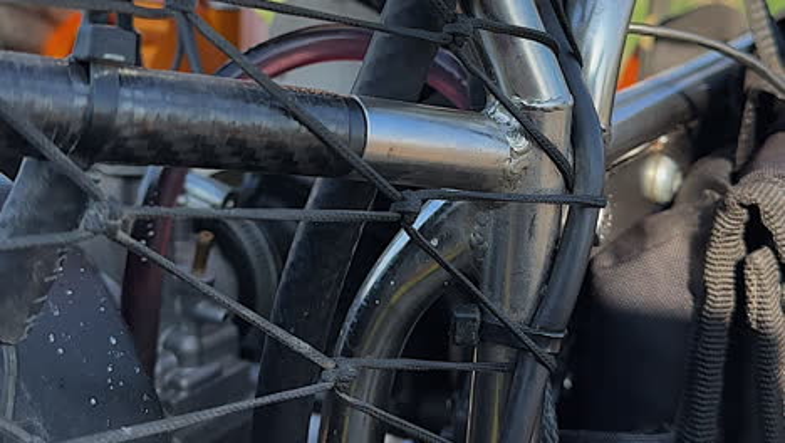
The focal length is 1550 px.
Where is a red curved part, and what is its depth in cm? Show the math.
Position in the image: (173, 177)
Edges: (123, 314), (371, 32)
Size in the image = √((371 − 123)² + (314 − 32)²) = 376 px
True size ≈ 15.0 cm
Distance from the camera = focal length × true size / size in the image = 1550 × 15.0 / 376 = 61.8 cm
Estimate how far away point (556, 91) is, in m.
0.43
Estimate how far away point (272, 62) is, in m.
0.61
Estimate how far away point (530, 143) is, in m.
0.43
